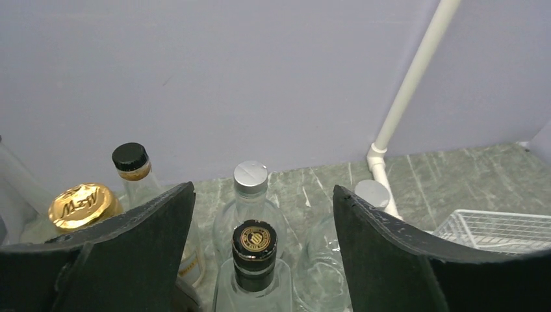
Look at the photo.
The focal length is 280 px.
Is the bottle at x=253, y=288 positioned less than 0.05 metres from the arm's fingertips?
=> No.
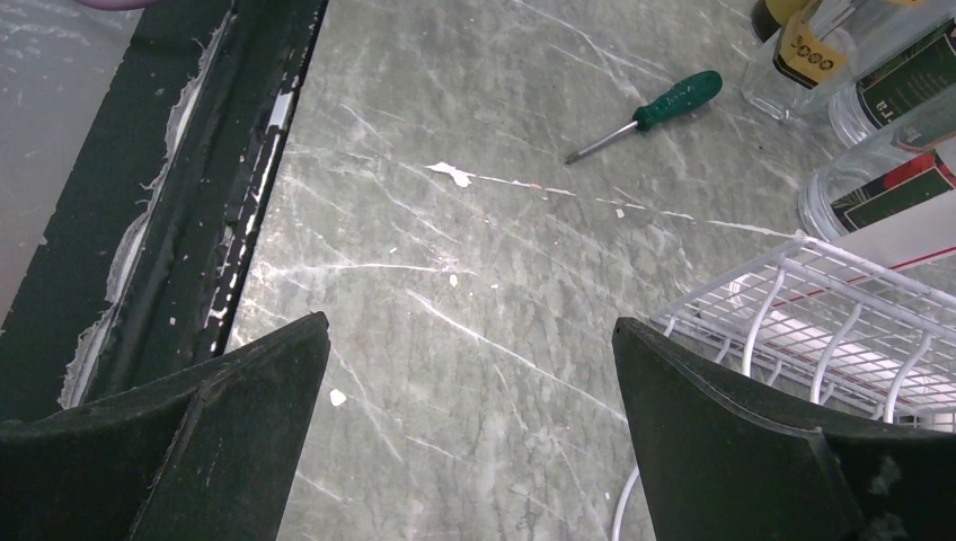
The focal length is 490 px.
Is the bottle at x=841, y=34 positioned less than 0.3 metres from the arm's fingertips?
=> No.
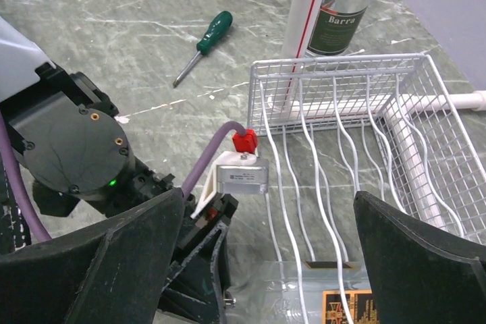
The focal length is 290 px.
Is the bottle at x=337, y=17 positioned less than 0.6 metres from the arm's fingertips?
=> Yes.
